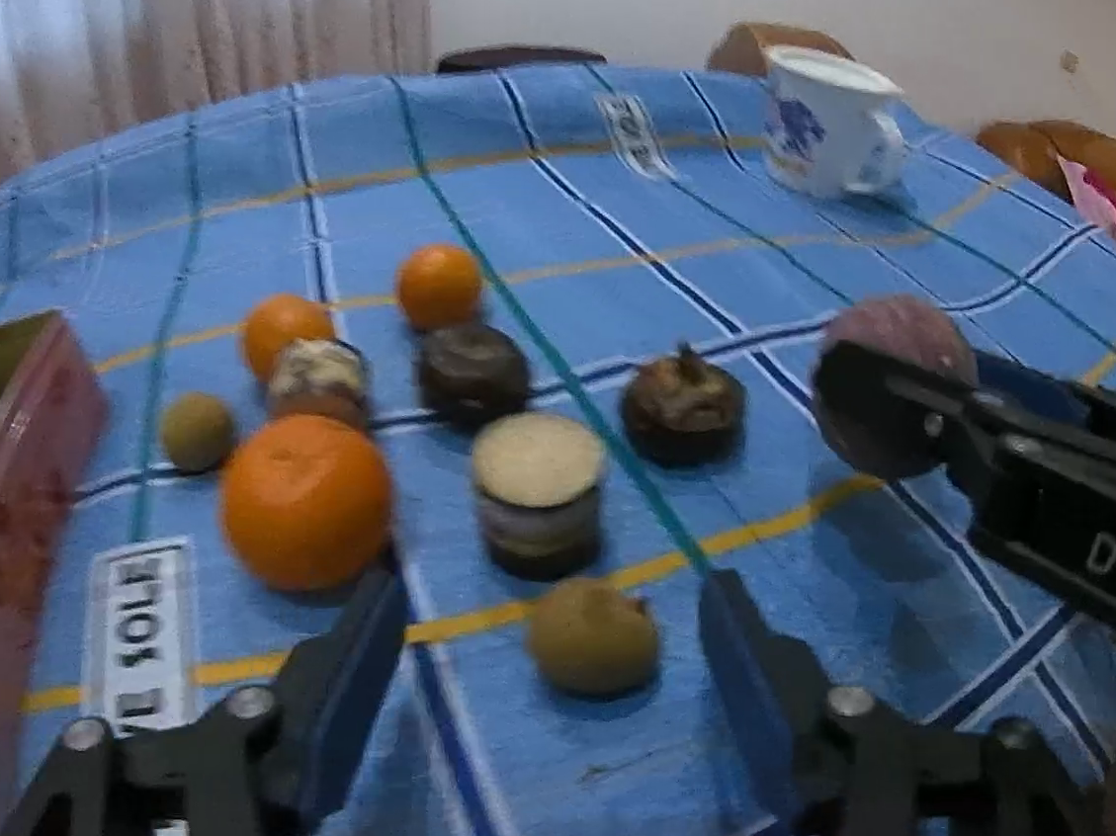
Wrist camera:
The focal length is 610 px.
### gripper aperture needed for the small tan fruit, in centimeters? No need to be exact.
3

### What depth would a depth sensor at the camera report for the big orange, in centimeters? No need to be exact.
13

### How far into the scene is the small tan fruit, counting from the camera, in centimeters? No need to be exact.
12

